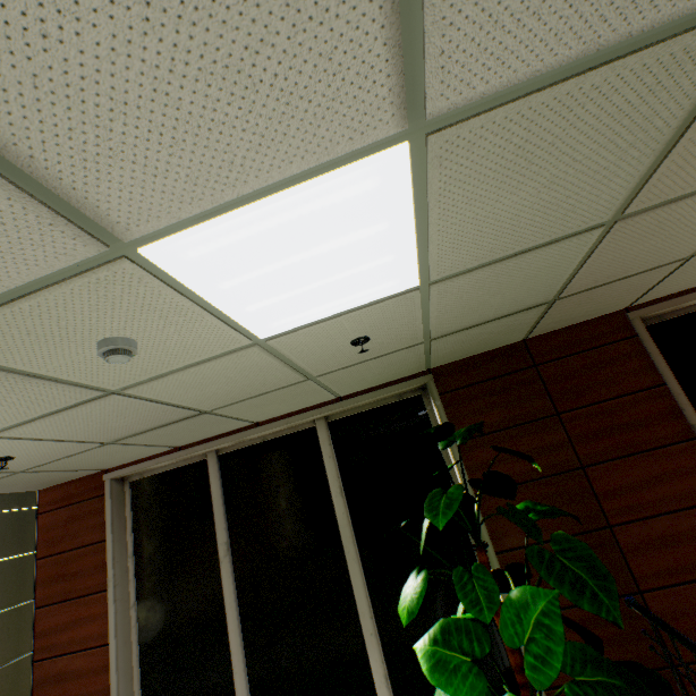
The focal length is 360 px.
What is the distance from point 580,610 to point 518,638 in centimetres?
171

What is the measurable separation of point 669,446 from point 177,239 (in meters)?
4.14

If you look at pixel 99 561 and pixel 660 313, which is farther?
pixel 99 561

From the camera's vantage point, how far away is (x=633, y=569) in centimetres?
302

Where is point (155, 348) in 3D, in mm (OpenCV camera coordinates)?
(-999, 3, 1873)

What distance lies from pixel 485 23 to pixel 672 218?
1.90 meters

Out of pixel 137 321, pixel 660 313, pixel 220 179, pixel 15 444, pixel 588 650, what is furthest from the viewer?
pixel 660 313

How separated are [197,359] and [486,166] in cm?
177

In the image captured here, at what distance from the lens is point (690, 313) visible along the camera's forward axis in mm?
3648

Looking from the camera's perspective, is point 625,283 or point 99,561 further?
point 99,561

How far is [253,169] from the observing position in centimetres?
104

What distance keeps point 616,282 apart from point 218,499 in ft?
14.3

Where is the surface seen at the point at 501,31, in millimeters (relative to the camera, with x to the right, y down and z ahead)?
(365, -754, 872)

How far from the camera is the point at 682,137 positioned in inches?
55.7

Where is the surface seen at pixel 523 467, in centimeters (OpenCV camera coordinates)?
(164, 112, 341)

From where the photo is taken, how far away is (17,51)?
67 centimetres

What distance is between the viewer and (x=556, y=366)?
142 inches

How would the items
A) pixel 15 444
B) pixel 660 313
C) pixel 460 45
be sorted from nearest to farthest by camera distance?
pixel 460 45, pixel 15 444, pixel 660 313

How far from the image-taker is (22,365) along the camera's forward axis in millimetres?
1687

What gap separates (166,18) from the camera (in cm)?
69

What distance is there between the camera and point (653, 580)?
2.98 metres

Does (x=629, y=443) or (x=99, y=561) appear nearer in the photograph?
(x=629, y=443)

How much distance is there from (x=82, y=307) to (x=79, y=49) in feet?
3.22
